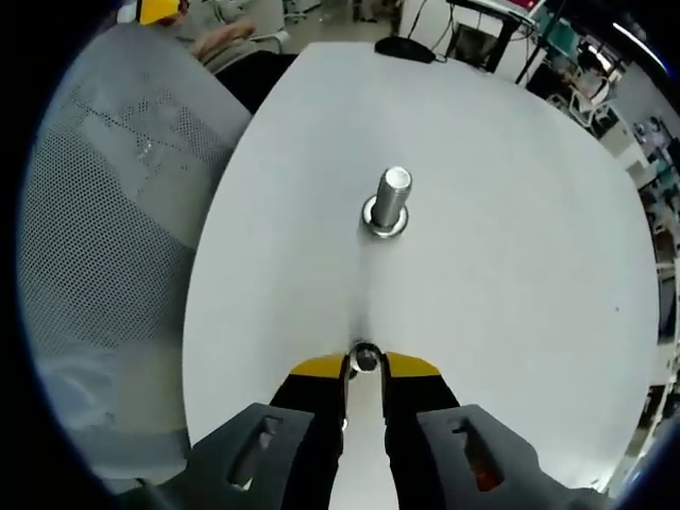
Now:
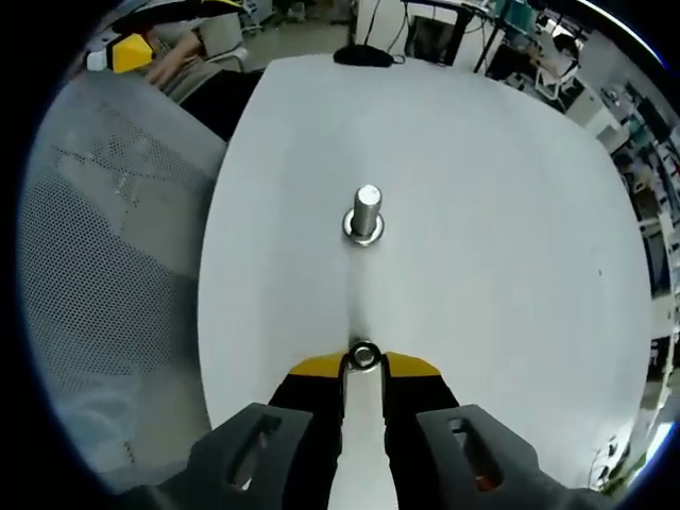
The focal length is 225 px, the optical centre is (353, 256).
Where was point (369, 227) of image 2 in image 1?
[391, 218]
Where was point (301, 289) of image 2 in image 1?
[306, 275]
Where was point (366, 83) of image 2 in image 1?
[404, 75]
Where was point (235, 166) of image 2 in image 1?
[257, 137]
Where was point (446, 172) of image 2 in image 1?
[479, 176]
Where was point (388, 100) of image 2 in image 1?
[426, 95]
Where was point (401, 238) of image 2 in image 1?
[423, 237]
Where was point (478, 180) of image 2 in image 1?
[510, 190]
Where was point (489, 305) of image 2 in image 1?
[504, 324]
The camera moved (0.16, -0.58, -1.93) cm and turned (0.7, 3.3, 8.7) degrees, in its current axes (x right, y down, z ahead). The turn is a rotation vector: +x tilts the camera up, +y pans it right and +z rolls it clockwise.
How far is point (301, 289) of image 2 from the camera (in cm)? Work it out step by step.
In image 1: (306, 275)
Lens distortion: small
Corrected for the turn = (306, 275) rotated by (-0.7, -3.3, -8.7) degrees = (296, 286)
Disparity in x = 296 - 301 = -5 px, too small to triangulate
Estimated depth ≈ 19.8 cm
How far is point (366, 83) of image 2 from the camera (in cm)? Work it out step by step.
In image 1: (404, 75)
Lens distortion: too large to triangulate
Estimated depth ≈ 29.3 cm
